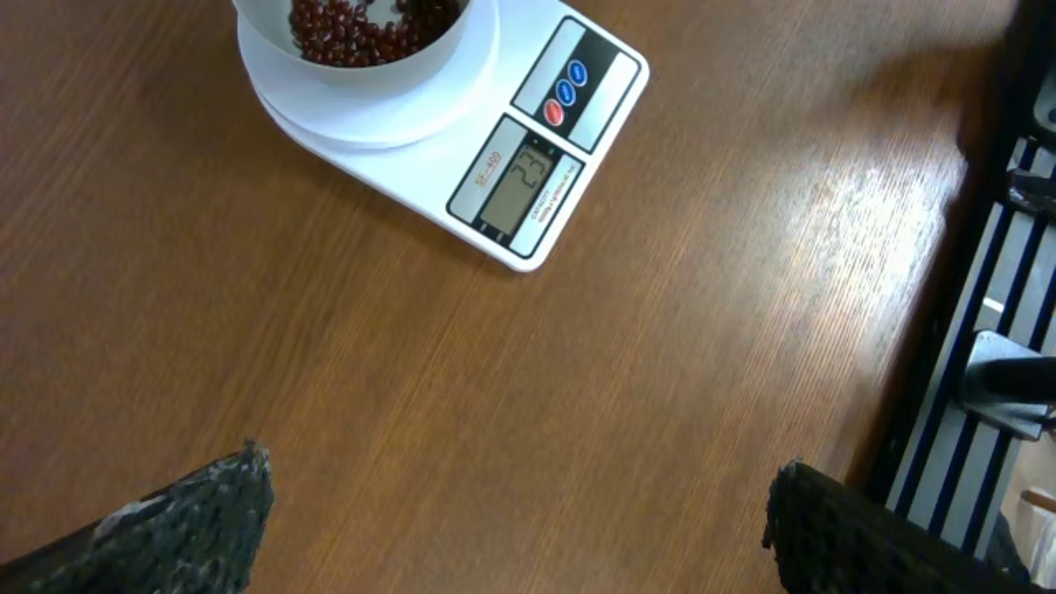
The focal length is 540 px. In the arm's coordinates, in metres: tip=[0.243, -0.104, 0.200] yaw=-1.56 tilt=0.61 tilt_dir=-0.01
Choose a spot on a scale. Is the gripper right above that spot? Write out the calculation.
Scale: at (482, 146)
Spot straight below the gripper: (521, 416)
Gap right in the picture: about -0.022 m
Gap up in the picture: about 0.151 m
Picture right, in the arm's axes = (cos(yaw), sin(yaw)) = (cos(-1.56), sin(-1.56)) = (0.011, -1.000)
Picture up, in the arm's axes = (-sin(yaw), cos(yaw)) = (1.000, 0.011)
Move = gap right * picture right + gap up * picture up = -0.022 * (0.011, -1.000) + 0.151 * (1.000, 0.011) = (0.151, 0.024) m
Goal = tip + move = (0.243, -0.104) + (0.151, 0.024) = (0.394, -0.080) m
Distance to move = sqrt(0.151^2 + 0.024^2) = 0.153 m
Lined up (within 0.02 m)? 0.153 >= 0.02, so no
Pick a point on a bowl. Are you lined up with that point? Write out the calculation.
Bowl: at (372, 75)
Spot straight below the gripper: (521, 416)
Gap right in the picture: about -0.069 m
Gap up in the picture: about 0.158 m
Picture right, in the arm's axes = (cos(yaw), sin(yaw)) = (cos(-1.56), sin(-1.56)) = (0.011, -1.000)
Picture up, in the arm's axes = (-sin(yaw), cos(yaw)) = (1.000, 0.011)
Move = gap right * picture right + gap up * picture up = -0.069 * (0.011, -1.000) + 0.158 * (1.000, 0.011) = (0.157, 0.071) m
Goal = tip + move = (0.243, -0.104) + (0.157, 0.071) = (0.400, -0.033) m
Distance to move = sqrt(0.157^2 + 0.071^2) = 0.172 m
Lined up (within 0.02 m)? 0.172 >= 0.02, so no
